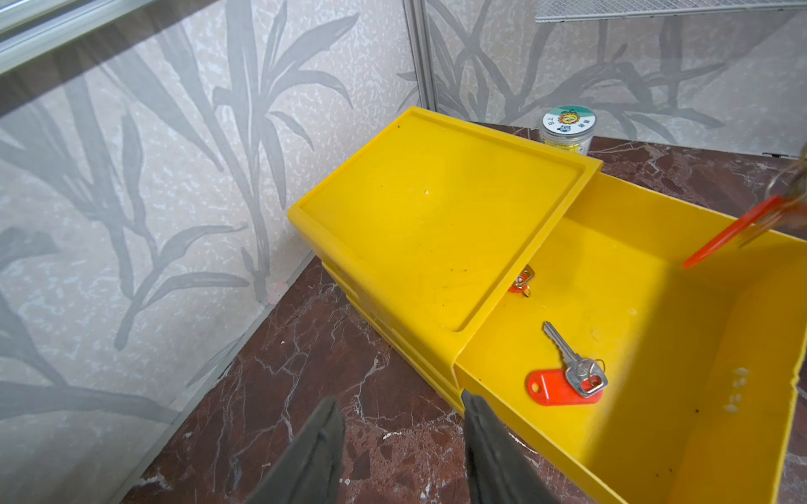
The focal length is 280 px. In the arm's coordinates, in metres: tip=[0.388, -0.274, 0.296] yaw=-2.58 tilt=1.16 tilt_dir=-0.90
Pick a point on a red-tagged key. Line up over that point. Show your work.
Red-tagged key: pixel (550, 391)
Spot straight below the gripper: (465, 469)
Error right in the image ≈ 0.076 m
Error up in the image ≈ 0.033 m
Image right, in the arm's axes = (cos(yaw), sin(yaw)) = (cos(-2.58), sin(-2.58)) = (-0.846, -0.533)
Image up, in the arm's axes = (-sin(yaw), cos(yaw)) = (0.533, -0.846)
Move = error right * image right + error up * image up = 0.076 * (-0.846, -0.533) + 0.033 * (0.533, -0.846) = (-0.047, -0.068) m
Goal = tip + move = (0.388, -0.274) + (-0.047, -0.068) = (0.341, -0.342) m
Length of the move = sqrt((-0.047)^2 + (-0.068)^2) = 0.083 m
Lined up already (within 0.02 m)? 0.083 >= 0.02, so no
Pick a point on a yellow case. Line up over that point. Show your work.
Yellow case: pixel (455, 202)
Spot straight below the gripper: (465, 469)
Error right in the image ≈ 0.030 m (measured in the arm's xy plane; from this camera angle, the point appears left of the landing spot)
Error up in the image ≈ 0.153 m
Image right, in the arm's axes = (cos(yaw), sin(yaw)) = (cos(-2.58), sin(-2.58)) = (-0.846, -0.533)
Image up, in the arm's axes = (-sin(yaw), cos(yaw)) = (0.533, -0.846)
Move = error right * image right + error up * image up = 0.030 * (-0.846, -0.533) + 0.153 * (0.533, -0.846) = (0.056, -0.145) m
Goal = tip + move = (0.388, -0.274) + (0.056, -0.145) = (0.444, -0.419) m
Length of the move = sqrt(0.056^2 + (-0.145)^2) = 0.155 m
Lined up already (within 0.02 m)? 0.155 >= 0.02, so no
